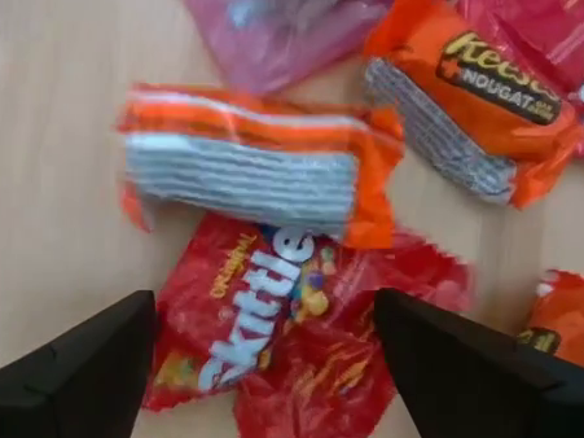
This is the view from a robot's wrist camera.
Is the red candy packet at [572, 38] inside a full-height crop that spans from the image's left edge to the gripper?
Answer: no
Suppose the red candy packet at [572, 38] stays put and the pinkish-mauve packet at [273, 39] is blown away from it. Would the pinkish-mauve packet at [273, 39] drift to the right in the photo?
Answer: no
